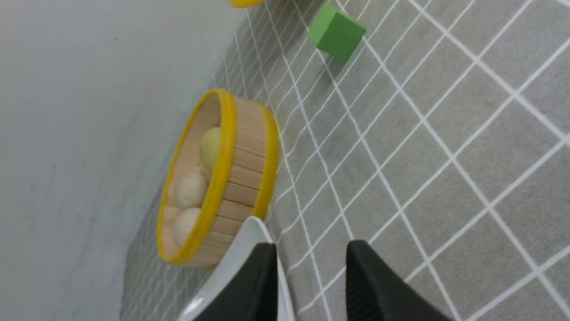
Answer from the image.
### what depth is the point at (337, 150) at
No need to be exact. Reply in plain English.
About 14 inches.

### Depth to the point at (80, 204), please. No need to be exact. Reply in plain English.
I'd say 41 inches.

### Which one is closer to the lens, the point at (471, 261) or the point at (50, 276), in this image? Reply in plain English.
The point at (471, 261) is in front.

